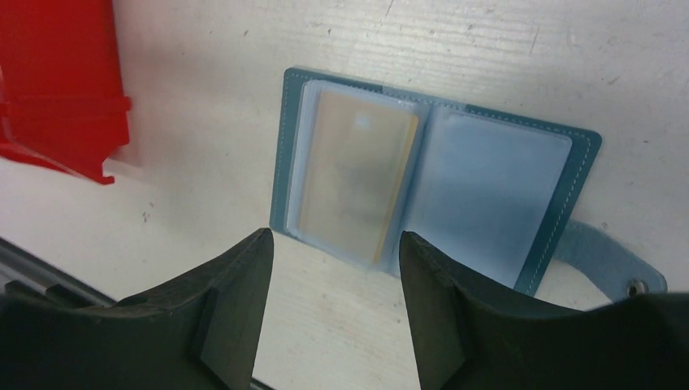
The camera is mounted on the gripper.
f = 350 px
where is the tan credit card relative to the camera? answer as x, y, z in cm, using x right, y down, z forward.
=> (1.2, -3.2, 18.3)
